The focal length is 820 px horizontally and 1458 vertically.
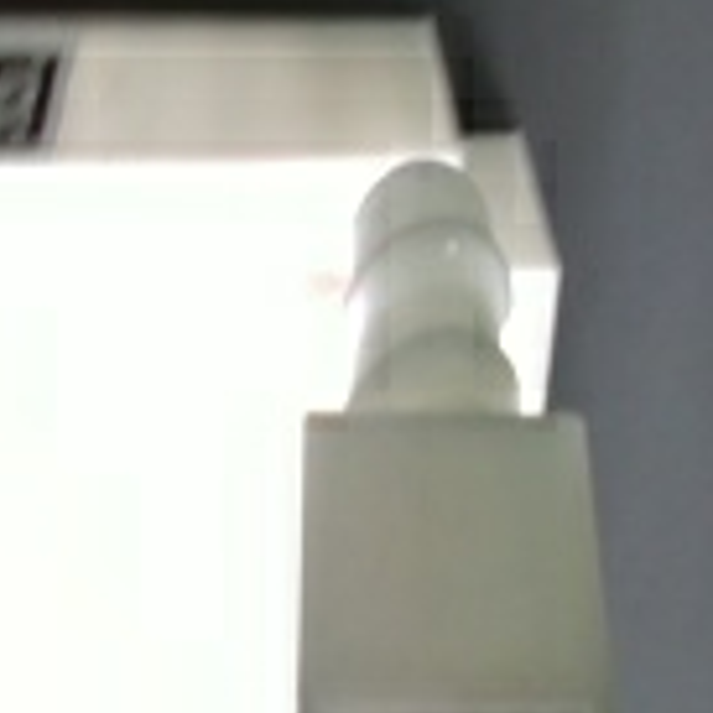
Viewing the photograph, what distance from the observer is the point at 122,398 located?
19.7cm

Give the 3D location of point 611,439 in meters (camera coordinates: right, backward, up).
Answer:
(0.069, -0.218, -0.013)

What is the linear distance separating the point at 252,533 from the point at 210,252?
2.05 inches

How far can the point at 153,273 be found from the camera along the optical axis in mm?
184

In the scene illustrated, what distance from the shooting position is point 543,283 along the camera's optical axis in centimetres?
14.9

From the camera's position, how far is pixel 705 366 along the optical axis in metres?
0.212

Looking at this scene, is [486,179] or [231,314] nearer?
[486,179]

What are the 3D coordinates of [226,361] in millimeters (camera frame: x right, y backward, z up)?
(-31, -196, -1)

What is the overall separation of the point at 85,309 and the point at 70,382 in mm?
13

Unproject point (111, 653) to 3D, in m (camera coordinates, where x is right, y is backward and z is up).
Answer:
(-0.067, -0.229, -0.046)

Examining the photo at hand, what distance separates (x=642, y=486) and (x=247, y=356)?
0.367 feet

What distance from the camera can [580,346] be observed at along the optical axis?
0.205 m

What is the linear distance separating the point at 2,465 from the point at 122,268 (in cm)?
4.6

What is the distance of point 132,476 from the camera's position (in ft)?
0.677

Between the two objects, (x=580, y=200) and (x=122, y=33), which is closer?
(x=122, y=33)

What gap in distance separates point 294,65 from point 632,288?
0.305 feet

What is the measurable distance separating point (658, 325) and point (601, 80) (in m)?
0.046

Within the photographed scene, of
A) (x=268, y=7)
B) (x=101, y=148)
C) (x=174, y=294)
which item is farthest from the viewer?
(x=174, y=294)

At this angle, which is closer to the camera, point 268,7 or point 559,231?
point 268,7

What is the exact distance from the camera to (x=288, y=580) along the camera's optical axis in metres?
0.225

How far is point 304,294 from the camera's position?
0.190 m

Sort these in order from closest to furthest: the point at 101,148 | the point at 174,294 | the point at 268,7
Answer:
the point at 101,148
the point at 268,7
the point at 174,294

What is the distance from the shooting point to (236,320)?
191 mm
